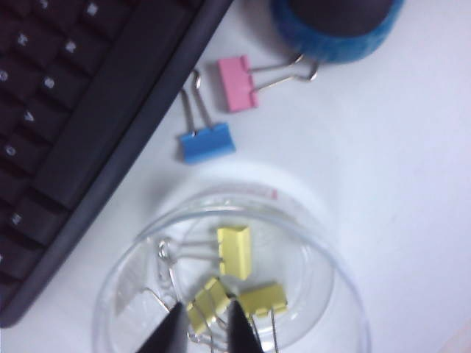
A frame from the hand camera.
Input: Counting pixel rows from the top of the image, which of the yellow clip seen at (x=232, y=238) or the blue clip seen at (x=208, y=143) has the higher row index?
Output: the yellow clip
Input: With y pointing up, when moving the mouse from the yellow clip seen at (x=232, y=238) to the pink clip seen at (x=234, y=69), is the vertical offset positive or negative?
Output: positive
